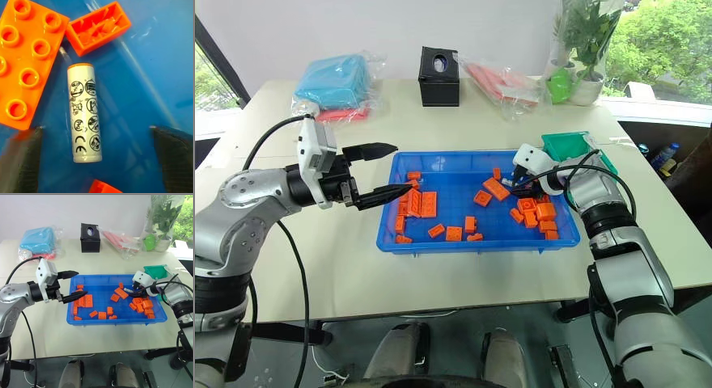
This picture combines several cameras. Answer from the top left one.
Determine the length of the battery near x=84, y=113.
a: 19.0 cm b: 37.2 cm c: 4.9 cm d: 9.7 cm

c

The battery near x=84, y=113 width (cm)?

1.3 cm

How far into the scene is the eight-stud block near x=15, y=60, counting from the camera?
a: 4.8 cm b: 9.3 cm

b

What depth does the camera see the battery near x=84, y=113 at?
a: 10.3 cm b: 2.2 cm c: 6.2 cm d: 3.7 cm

a

